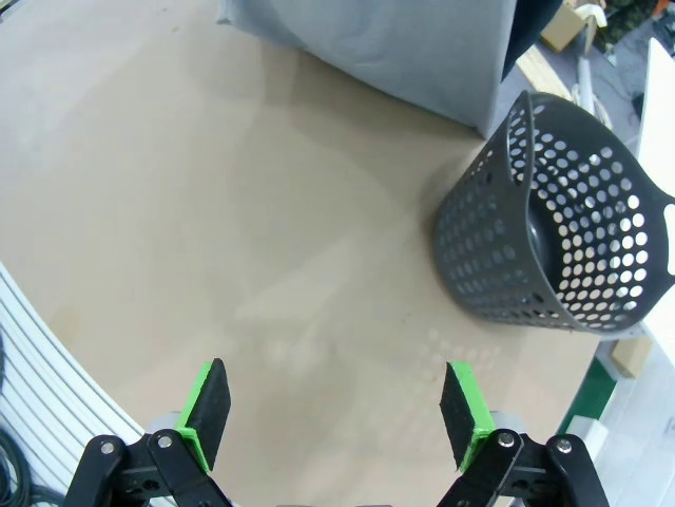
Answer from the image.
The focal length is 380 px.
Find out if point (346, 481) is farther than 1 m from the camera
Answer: No.
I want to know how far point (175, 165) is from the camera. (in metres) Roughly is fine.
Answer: 0.42
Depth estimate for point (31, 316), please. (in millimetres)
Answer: 346
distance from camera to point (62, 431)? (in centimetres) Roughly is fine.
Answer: 33
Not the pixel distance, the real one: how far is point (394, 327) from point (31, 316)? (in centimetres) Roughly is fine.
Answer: 44
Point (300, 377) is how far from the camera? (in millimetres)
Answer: 402
